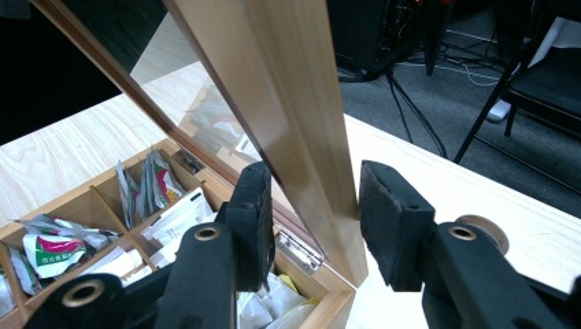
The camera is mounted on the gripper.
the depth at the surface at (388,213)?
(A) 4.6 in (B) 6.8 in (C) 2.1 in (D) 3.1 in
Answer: D
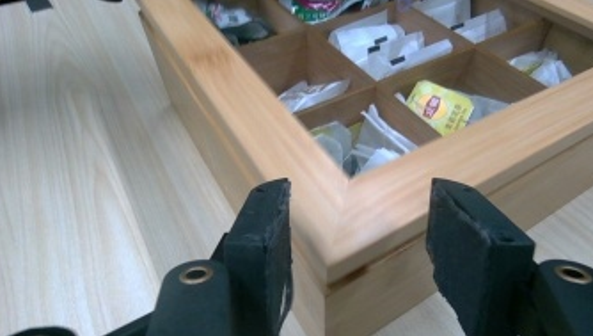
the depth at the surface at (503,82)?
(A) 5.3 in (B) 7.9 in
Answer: B
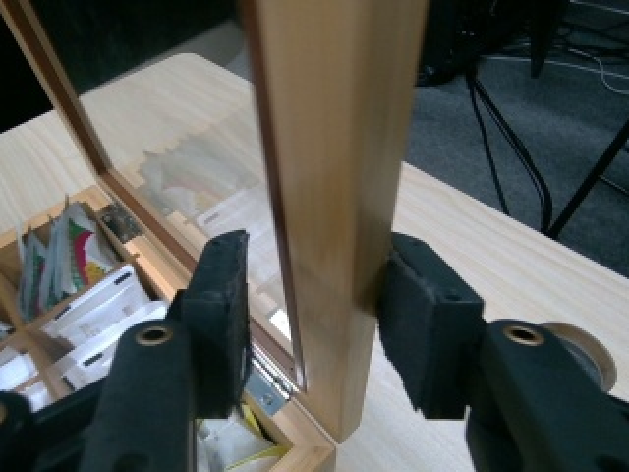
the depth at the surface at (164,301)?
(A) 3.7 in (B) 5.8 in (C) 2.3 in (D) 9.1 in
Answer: D
